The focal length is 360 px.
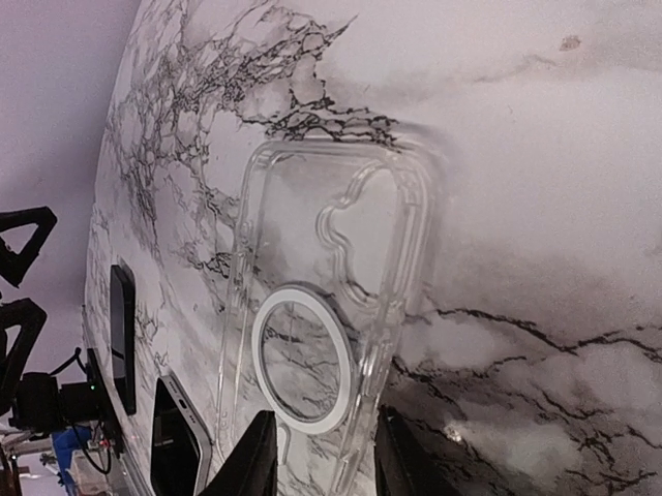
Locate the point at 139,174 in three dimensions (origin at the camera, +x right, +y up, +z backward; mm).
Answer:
(-164, 64, -286)

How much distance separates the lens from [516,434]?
0.230 ft

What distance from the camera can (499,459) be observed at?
0.237 feet

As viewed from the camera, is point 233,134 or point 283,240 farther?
point 233,134

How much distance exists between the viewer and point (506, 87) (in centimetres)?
7.6

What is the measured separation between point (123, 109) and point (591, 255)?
1.544ft

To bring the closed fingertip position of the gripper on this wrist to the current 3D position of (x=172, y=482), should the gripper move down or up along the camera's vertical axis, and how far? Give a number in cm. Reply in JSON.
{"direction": "down", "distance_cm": 11.9}

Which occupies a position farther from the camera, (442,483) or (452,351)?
(452,351)

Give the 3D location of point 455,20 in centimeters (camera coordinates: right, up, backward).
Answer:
(3.9, 6.5, -8.4)

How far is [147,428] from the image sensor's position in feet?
0.898

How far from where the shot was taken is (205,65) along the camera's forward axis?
0.657 ft

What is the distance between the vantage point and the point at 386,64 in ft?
0.335

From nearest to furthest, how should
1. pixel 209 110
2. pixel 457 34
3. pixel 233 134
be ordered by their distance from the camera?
1. pixel 457 34
2. pixel 233 134
3. pixel 209 110

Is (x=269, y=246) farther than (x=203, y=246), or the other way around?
(x=203, y=246)

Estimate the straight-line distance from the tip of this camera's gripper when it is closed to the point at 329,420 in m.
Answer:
0.021

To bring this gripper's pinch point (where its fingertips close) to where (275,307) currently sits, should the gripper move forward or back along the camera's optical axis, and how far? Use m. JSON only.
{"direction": "forward", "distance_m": 0.042}

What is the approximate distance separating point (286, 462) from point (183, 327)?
0.108 m

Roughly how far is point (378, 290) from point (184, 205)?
0.483 feet

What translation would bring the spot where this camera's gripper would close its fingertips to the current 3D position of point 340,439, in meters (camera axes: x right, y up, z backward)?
(0.005, -0.015, -0.016)

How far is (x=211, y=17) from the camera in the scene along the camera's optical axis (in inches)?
8.02

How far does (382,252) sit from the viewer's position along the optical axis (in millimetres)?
102

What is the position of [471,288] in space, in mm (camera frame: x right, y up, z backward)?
(37, -11, -82)

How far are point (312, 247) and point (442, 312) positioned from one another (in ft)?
0.169

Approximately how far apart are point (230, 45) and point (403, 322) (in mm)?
175

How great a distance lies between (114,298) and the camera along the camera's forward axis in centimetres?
30.6

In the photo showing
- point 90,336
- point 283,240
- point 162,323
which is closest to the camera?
point 283,240

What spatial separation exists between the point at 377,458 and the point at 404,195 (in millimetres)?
79
